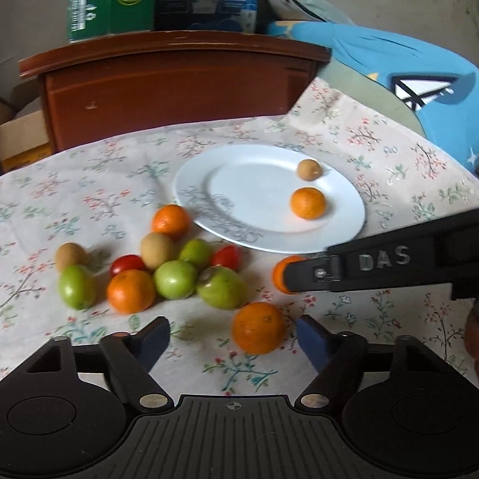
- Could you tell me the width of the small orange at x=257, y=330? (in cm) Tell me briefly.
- About 3.3 centimetres.
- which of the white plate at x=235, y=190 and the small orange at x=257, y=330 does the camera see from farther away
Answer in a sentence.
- The white plate lies farther out.
